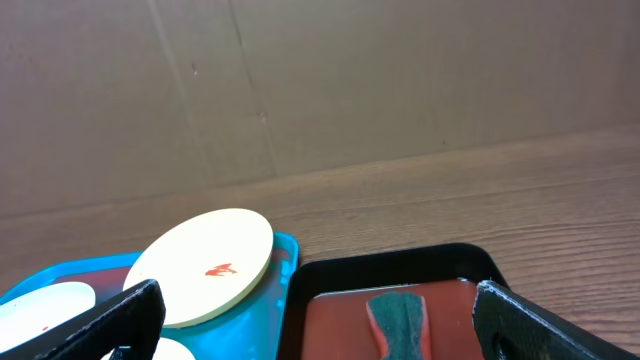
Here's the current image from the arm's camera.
The approach-axis offset between the TCP and the sponge seen at 396,310 is 12.8 cm.
Lining my fingers up with the sponge seen at 396,310 takes a sideways move of 6.5 cm right.
